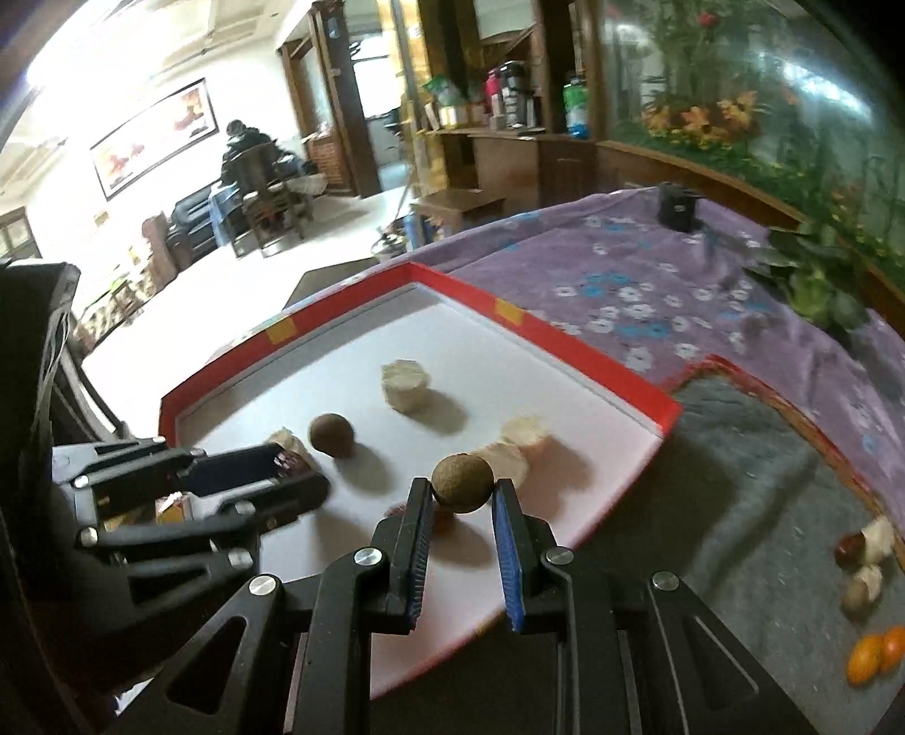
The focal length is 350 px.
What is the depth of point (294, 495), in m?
0.13
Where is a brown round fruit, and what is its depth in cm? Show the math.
Position in the image: (463, 478)
Endpoints: (433, 490), (493, 476)
Apparent size = √((493 - 433)² + (490 - 476)²) = 62 px
Real size ≈ 2.1 cm
Distance = focal length · real size / apparent size = 350 · 2.1 / 62 = 11.9 cm
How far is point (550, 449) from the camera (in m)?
0.18
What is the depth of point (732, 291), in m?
0.28
